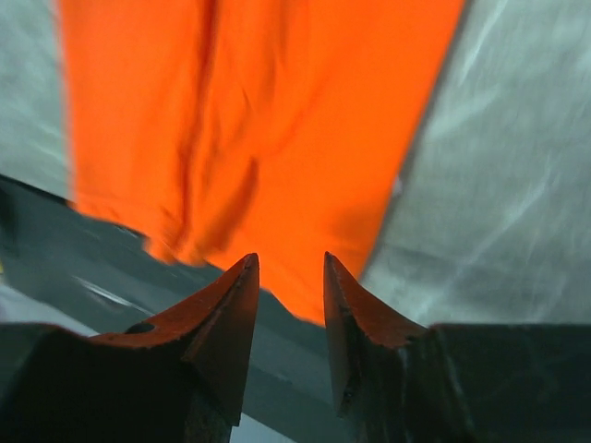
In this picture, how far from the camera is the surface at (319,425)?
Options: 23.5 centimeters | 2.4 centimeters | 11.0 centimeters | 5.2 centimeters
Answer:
23.5 centimeters
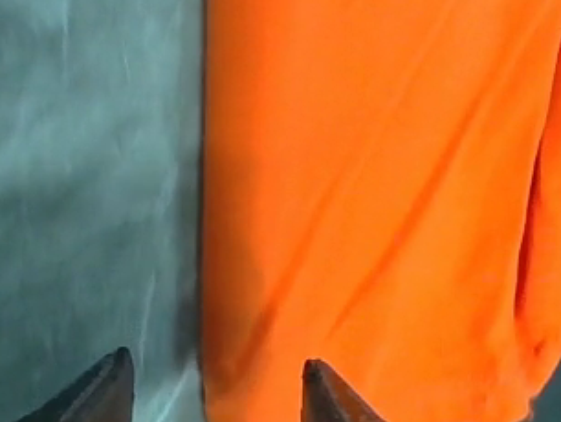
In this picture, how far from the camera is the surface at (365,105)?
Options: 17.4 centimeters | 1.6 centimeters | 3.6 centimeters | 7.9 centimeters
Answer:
17.4 centimeters
